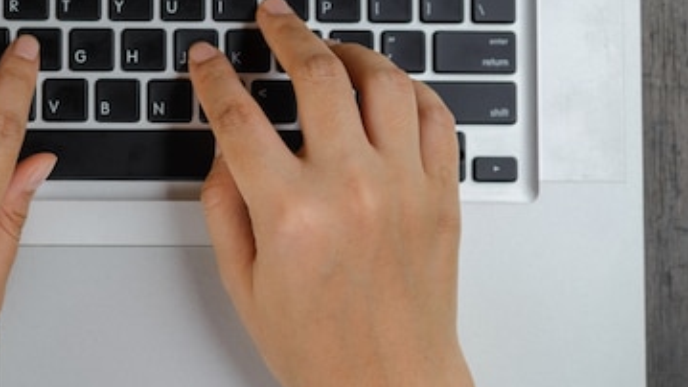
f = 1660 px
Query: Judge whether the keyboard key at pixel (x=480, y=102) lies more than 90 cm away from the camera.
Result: nope
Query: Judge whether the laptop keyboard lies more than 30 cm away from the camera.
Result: yep
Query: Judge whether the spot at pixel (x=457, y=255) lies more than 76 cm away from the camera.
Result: nope
